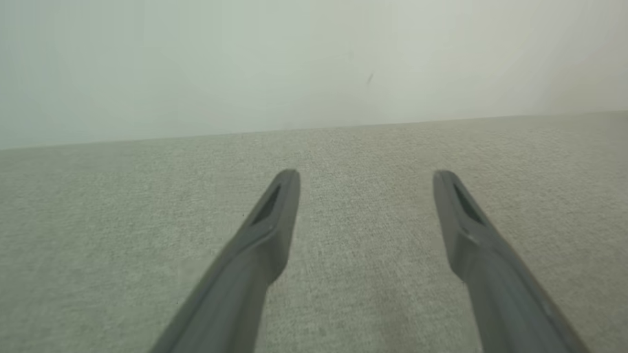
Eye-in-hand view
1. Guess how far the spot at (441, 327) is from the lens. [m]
It's roughly 0.125 m from the lens.
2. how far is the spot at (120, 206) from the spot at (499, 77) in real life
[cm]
Somewhere around 56.8 cm.
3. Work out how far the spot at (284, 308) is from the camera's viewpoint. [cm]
13.5 cm, roughly.
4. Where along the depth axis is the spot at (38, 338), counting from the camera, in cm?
Around 12.8 cm.
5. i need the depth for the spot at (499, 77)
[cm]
Somewhere near 52.7 cm.
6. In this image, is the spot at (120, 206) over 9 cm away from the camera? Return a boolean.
True
